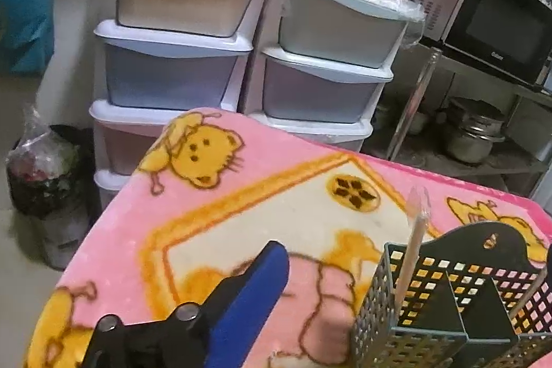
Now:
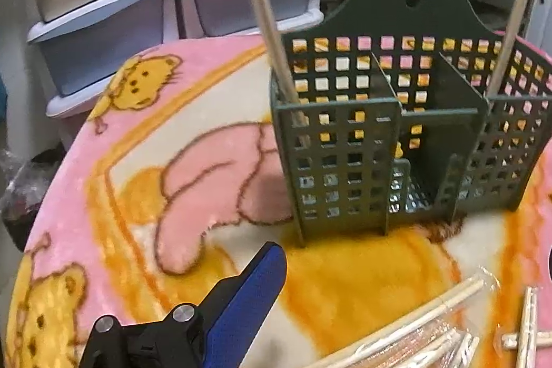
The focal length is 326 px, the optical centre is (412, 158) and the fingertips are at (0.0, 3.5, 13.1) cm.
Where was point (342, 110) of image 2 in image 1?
[429, 334]
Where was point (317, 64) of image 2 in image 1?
[403, 269]
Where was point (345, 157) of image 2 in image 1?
[415, 353]
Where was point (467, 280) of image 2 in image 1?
out of view
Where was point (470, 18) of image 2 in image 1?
[522, 255]
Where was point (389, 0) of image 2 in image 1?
[473, 240]
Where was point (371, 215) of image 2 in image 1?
out of view
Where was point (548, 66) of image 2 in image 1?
out of view
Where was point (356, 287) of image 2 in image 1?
out of view
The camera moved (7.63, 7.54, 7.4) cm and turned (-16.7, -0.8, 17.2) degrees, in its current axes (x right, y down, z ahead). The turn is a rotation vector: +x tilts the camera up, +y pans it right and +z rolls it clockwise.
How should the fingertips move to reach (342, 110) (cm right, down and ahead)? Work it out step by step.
Same point in image 1: (429, 334)
Lens distortion: too large to triangulate
Depth by eye ≈ 15.6 cm
Right of the camera ≈ -3.5 cm
Down from the camera ≈ -2.3 cm
Offset = (right, down, depth) − fingertips = (-3.5, -2.3, 15.6) − (0.0, 3.5, 13.1) = (-3.5, -5.8, 2.5) cm
Between the fingers? no
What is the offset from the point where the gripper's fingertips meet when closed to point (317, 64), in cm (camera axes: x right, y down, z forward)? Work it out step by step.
Same point in image 1: (403, 269)
Lens distortion: small
Corrected for the turn = (403, 269) rotated by (16.7, 0.8, -17.2) degrees = (426, 169)
Parallax in x = 426 − 317 = 109 px
Pixels from centre = 426 − 412 = 14 px
Depth = (focal length × move right − pixels from centre × move ahead) / parallax = (326 × 7.63 − 14 × 7.4) / 109 = (2487.38 − 103.6) / 109 = 2383.78 / 109 = 21.9 cm
Right of the camera ≈ -6.8 cm
Down from the camera ≈ -6.7 cm
Offset = (right, down, depth) − fingertips = (-6.8, -6.7, 21.9) − (0.0, 3.5, 13.1) = (-6.8, -10.2, 8.8) cm
Between the fingers? no
